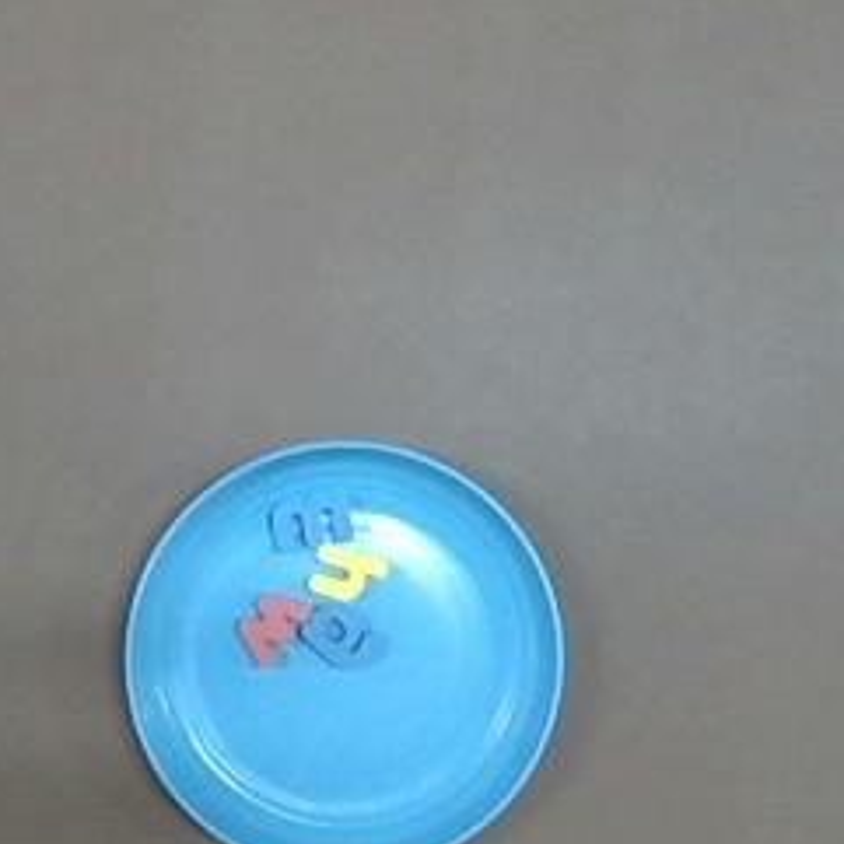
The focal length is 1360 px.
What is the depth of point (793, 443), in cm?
63.5
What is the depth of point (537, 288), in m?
0.632
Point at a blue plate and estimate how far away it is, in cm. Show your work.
Position in the image: (344, 649)
Edge pixels: (127, 658), (562, 658)
Apparent size = 562 - 127 = 435 px
Physical size ~ 19.6 cm
Depth = focal length * physical size / apparent size = 1360 * 19.6 / 435 = 61.3 cm
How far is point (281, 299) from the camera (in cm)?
63.0
